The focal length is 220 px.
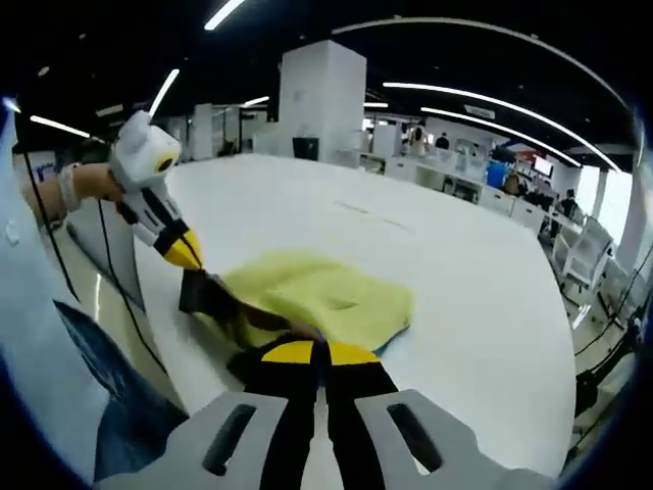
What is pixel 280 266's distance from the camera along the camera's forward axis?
12.08 inches

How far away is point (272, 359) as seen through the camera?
0.274ft

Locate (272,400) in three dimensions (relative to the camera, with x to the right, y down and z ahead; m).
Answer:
(-0.016, 0.050, 0.056)

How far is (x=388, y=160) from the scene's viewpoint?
2.360 m

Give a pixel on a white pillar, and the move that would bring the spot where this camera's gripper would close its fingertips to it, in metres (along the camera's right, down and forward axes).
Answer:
[322,97], offset (0.004, -2.144, 2.412)

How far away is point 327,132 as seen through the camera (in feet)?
9.150

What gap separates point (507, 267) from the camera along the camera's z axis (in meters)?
0.382

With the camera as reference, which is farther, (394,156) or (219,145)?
(219,145)

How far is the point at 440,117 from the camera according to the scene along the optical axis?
544.6 centimetres

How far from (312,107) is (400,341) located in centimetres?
327.1

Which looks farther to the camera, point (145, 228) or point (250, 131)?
point (250, 131)

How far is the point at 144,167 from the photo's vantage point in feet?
0.535

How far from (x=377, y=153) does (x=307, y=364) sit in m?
2.776

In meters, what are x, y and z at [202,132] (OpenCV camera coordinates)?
(-3.852, -3.665, 5.525)

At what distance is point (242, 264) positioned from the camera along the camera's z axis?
0.358 meters

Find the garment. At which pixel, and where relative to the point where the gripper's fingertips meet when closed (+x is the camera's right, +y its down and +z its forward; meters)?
(327, 291), offset (-0.005, 0.002, 0.142)

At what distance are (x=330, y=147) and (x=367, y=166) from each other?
2.952ft

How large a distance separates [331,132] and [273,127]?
46.38 inches
